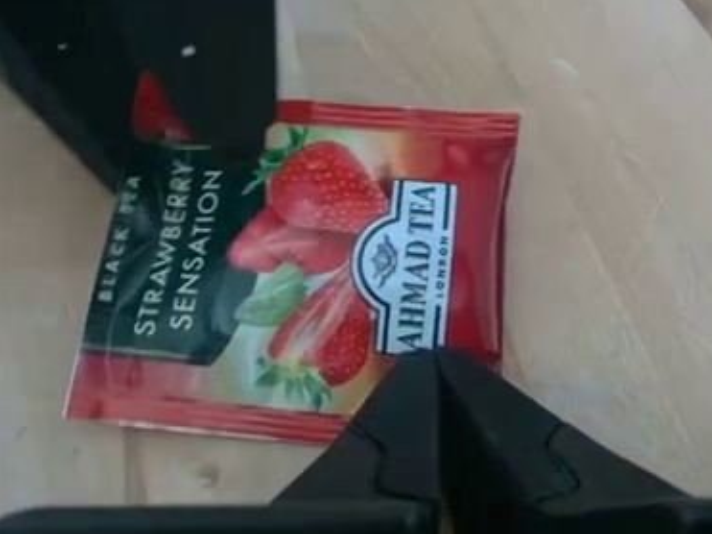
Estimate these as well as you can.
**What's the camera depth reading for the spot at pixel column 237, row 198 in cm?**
11.0

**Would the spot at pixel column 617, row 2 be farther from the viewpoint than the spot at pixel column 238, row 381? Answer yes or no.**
Yes

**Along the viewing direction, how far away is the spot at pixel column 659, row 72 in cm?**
11.4

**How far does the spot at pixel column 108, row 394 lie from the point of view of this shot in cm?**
10.0

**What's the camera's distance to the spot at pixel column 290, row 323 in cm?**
10.2

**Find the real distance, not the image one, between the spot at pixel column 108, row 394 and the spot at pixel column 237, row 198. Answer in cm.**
3.9

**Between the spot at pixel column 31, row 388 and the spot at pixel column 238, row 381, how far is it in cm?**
3.5

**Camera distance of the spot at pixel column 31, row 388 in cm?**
10.3

